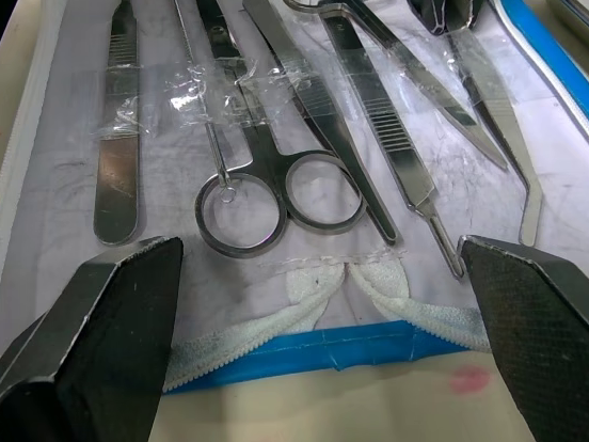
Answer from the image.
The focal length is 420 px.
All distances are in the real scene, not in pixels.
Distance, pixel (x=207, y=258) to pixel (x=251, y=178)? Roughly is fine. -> Approx. 25 millimeters
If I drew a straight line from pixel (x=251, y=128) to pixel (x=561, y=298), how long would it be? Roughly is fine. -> Approx. 86 millimeters
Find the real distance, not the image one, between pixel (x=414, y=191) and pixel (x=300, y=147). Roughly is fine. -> Approx. 33 millimeters
